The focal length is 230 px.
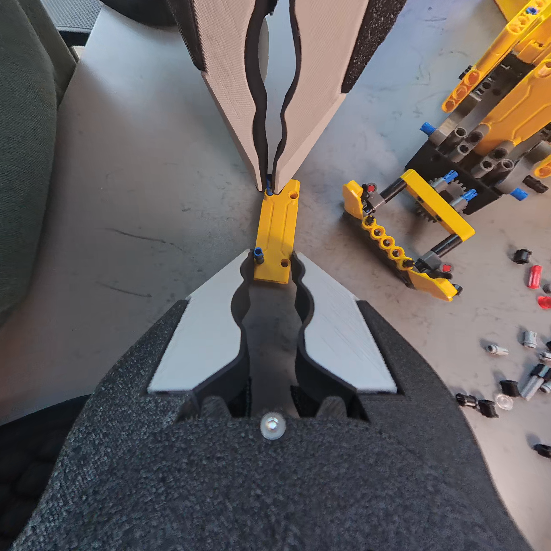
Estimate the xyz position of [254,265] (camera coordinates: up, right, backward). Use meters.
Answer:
(0.007, -0.013, -0.147)

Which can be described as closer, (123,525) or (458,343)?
(123,525)

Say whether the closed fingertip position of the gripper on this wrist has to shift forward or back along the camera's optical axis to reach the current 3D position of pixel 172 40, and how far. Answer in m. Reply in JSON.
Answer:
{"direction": "forward", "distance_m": 0.041}

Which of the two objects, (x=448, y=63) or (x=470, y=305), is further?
(x=448, y=63)

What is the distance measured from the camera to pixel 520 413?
13.8 cm

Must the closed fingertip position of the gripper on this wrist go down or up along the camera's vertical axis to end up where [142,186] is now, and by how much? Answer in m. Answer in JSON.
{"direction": "up", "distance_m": 0.049}

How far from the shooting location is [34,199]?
0.486 feet

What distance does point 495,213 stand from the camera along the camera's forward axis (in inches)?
6.54

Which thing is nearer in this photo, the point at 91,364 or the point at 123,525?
the point at 123,525

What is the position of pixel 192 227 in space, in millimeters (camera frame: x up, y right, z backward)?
(33, -57, -159)

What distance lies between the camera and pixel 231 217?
0.162 metres

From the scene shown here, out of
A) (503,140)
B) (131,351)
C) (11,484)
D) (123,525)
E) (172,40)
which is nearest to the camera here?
(123,525)

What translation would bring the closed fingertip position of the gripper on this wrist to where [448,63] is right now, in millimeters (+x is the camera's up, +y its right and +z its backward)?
(164, 145, -42)

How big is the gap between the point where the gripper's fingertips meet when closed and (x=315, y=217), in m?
0.040

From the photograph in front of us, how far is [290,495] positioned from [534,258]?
218 millimetres

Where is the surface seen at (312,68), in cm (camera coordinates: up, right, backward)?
(8.2, 1.5, -9.2)

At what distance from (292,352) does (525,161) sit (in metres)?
0.179

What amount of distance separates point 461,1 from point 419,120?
14.1cm

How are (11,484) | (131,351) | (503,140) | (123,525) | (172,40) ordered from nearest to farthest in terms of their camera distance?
(123,525)
(131,351)
(11,484)
(503,140)
(172,40)

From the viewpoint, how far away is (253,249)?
157 millimetres

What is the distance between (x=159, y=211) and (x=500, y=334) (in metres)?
0.240

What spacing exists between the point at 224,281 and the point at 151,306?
7.2 centimetres

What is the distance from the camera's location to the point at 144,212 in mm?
161

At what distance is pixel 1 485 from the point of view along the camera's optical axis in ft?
0.349

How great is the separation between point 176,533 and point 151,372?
0.038 meters

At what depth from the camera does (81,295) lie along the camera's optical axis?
148 millimetres

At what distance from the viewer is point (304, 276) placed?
0.357 ft
